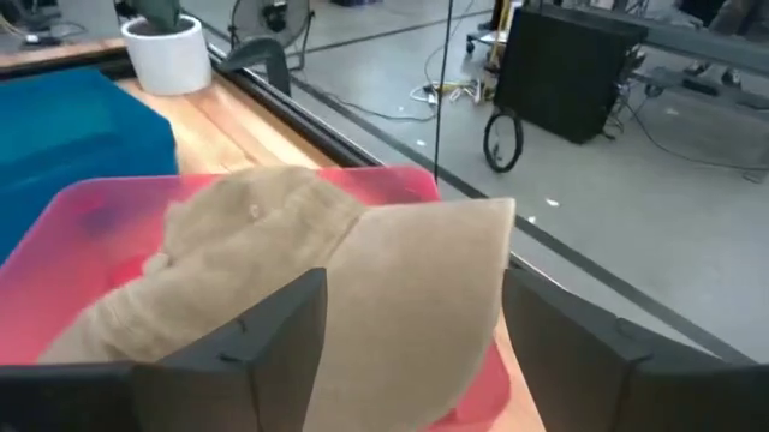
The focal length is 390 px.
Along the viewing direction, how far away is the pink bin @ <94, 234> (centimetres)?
27.0
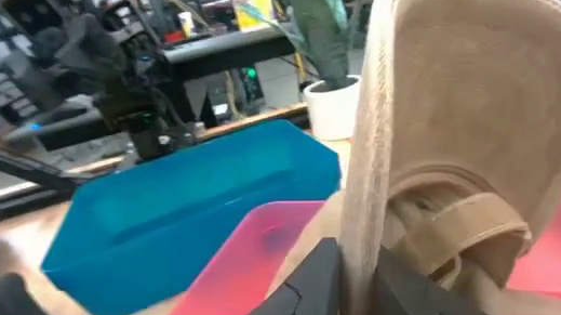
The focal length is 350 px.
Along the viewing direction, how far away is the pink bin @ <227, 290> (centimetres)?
22.4
